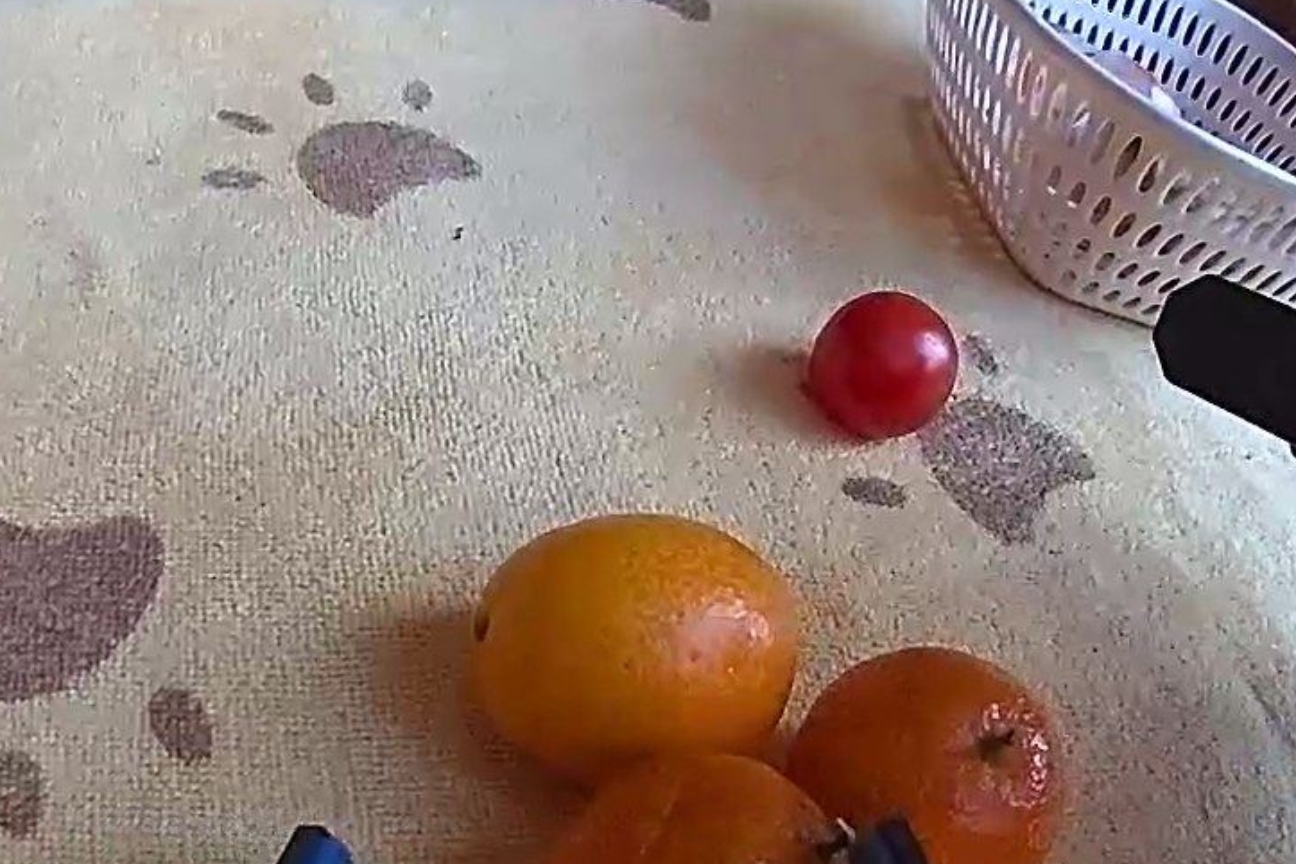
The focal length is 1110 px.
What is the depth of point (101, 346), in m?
0.193
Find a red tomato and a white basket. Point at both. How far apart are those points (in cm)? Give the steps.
Red tomato: at (882, 362), depth ≈ 20.7 cm
White basket: at (1151, 153), depth ≈ 21.3 cm
Difference in the image plane ≈ 8.6 cm
Depth difference = 21.3 - 20.7 = 0.6 cm
Straight-line distance = √(difference in the image plane² + depth difference²) = √(8.6² + 0.6²) = 8.6 cm
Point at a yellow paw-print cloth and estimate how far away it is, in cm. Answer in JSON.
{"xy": [76, 242], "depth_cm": 20.9}
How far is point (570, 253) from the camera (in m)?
0.239
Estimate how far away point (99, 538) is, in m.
0.165
